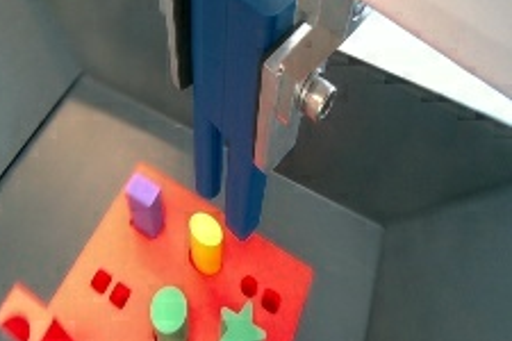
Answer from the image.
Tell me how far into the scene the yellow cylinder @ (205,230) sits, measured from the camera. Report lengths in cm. The depth is 35 cm.
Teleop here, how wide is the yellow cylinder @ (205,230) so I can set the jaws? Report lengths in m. Just about 0.03 m.
